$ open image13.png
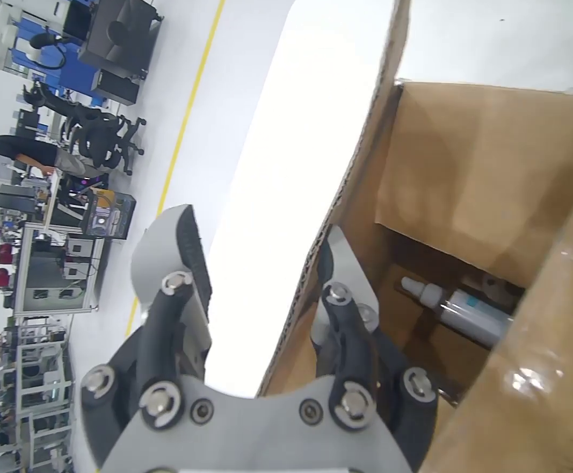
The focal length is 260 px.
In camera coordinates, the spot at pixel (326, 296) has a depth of 0.10 m.
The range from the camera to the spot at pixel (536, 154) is 0.15 m.
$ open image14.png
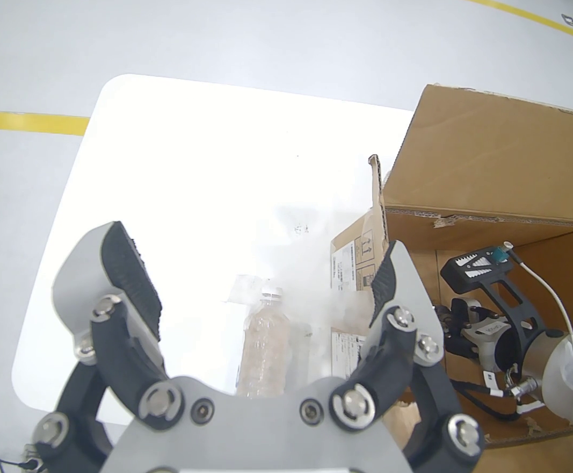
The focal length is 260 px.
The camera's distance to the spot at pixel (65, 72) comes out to 1.10 m.
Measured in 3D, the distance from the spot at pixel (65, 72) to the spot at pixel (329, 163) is 1.51 m.
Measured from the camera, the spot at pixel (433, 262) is 0.45 m away.
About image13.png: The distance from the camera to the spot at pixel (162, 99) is 2.33 m.
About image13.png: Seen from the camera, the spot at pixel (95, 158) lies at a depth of 2.43 m.
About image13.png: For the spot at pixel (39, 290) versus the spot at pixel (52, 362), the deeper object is the spot at pixel (52, 362).
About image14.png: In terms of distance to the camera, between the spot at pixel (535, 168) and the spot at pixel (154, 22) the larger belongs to the spot at pixel (154, 22).
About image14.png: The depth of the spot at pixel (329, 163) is 0.48 m.
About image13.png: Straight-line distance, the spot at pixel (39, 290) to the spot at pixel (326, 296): 3.77 m.
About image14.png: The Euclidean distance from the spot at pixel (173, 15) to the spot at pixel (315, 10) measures 0.81 m.
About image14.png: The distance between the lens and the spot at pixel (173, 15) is 1.27 m.
